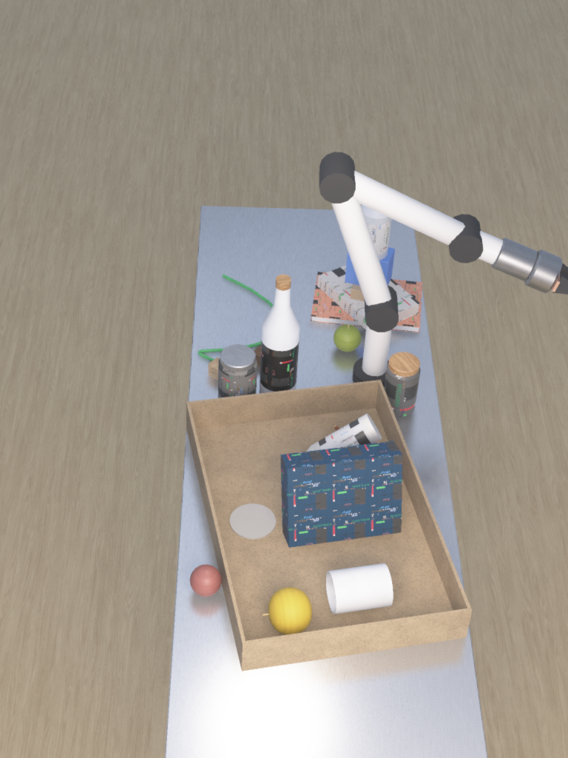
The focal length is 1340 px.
- Looking at this photo, what's the depth of the bottle at (279,342)?
1. 265 cm 2. 124 cm 3. 58 cm 4. 569 cm
- 1.
- How much distance lies between the mug at (359,588) and the bottle at (279,342), point to point?
1. 26 cm 2. 57 cm 3. 17 cm 4. 38 cm
- 2.
- Tell me how much more distant the jar at (237,371) is than the spot at (351,631).
1. 42 cm 2. 90 cm
- 1.
- Please tell me the depth of the spot at (468,725) as seen from the camera.
1. 363 cm 2. 221 cm
- 2.
- depth from camera for the mug at (359,588)
1. 231 cm 2. 789 cm 3. 524 cm 4. 348 cm
- 1.
- How far do you reckon the spot at (232,455) is from the spot at (175,329)?
1. 182 cm 2. 265 cm
- 1.
- How far is the ball at (205,580) from where the picture was taken?
1. 447 cm 2. 235 cm 3. 851 cm 4. 124 cm
- 2.
